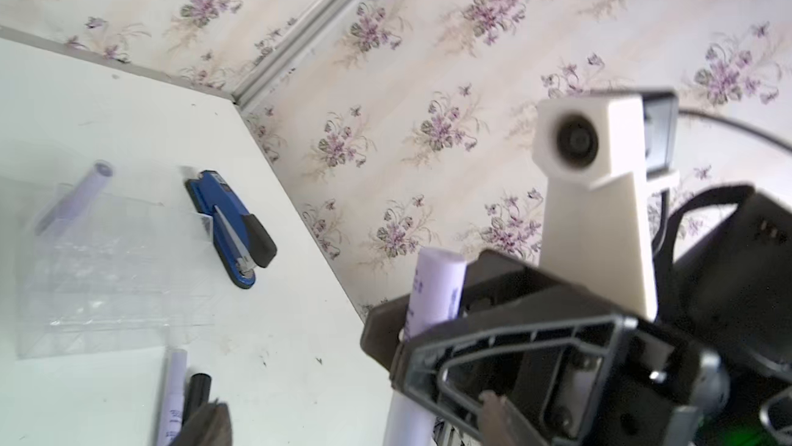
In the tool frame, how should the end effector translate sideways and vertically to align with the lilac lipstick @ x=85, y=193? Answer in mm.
Move the gripper 206 mm left and 56 mm down.
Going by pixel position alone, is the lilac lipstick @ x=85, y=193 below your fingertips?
No.
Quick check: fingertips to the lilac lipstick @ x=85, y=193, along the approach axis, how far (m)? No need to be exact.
0.21 m forward.
